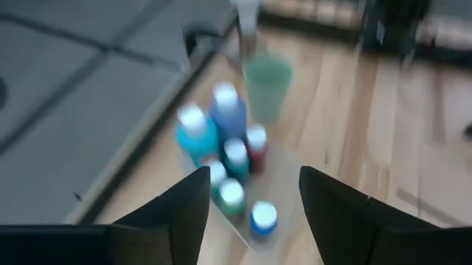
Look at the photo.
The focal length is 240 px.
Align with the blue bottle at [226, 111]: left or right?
Left.
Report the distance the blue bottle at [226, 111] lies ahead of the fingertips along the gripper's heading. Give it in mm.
186 millimetres.
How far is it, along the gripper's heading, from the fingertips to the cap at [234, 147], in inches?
7.6 inches.
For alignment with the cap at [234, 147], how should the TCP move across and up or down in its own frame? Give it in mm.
Left by 14 millimetres / down by 67 millimetres.
